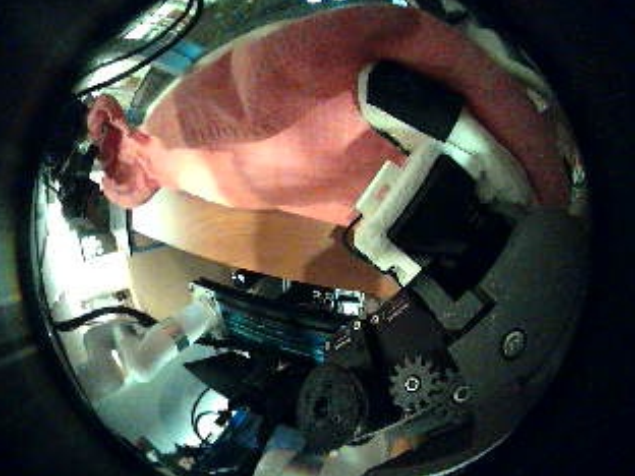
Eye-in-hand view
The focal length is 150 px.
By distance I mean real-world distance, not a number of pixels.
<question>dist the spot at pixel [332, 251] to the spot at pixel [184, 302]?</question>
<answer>267.5 cm.</answer>
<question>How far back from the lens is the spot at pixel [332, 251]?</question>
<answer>21.3 cm.</answer>
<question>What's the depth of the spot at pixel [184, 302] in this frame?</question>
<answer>171.0 cm.</answer>
